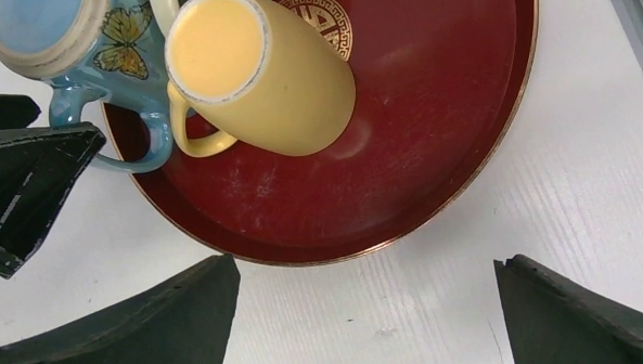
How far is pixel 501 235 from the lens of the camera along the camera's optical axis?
278 mm

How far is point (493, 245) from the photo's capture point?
27.9 cm

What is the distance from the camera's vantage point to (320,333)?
31.5cm

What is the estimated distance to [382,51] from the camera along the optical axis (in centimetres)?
31.0

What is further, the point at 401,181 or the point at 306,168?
the point at 306,168

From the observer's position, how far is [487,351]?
0.275 metres

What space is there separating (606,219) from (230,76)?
0.223 meters

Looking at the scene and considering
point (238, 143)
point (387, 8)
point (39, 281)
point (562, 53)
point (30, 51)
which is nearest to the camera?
point (30, 51)

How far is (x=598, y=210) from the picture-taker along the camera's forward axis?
0.851 ft

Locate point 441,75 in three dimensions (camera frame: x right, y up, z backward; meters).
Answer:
(0.077, 0.068, -0.295)

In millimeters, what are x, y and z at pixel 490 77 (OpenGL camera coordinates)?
(105, 65, -283)

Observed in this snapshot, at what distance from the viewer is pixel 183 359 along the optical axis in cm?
10.9

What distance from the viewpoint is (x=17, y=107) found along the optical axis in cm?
28.2

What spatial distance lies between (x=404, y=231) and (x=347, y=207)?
5.1cm

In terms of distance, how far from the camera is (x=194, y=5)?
0.776 feet

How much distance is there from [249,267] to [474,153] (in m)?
0.173

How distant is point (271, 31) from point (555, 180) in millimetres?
183

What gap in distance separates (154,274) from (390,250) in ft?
0.603

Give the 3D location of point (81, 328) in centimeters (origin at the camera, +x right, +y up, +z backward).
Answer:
(-4.4, -2.8, -9.1)

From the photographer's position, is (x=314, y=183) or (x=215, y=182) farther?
(x=215, y=182)

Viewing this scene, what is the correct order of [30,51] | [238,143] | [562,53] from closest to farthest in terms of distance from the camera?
[30,51], [562,53], [238,143]

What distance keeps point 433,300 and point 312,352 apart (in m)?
0.091

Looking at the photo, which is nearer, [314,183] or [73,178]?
[73,178]
